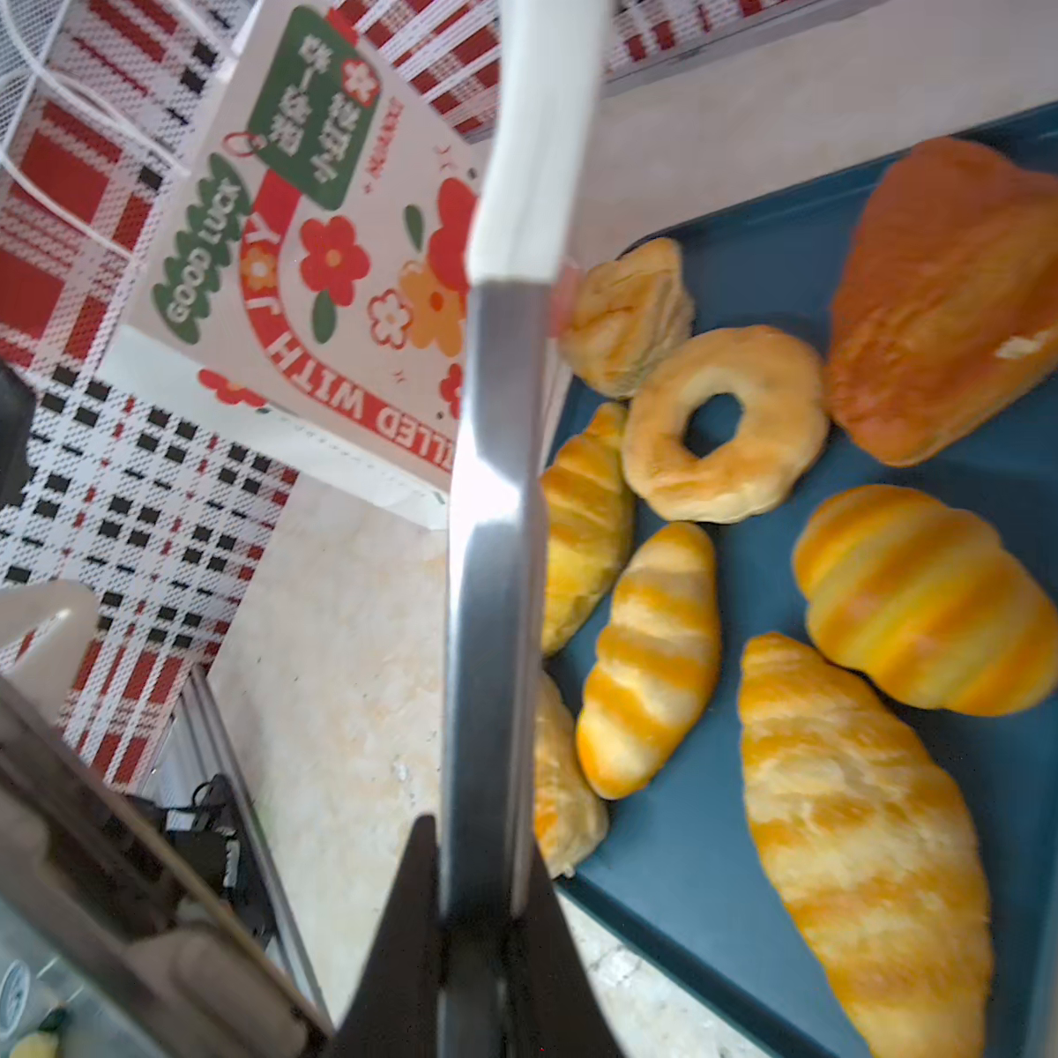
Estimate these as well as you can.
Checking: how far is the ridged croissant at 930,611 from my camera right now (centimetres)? It's about 20 cm away.
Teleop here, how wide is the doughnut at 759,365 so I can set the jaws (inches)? I'd estimate 4 in.
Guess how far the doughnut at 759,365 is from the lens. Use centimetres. I'd say 29 cm.
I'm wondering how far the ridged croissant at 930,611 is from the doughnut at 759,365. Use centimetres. That's roughly 14 cm.
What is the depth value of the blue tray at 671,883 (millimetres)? About 276 mm.
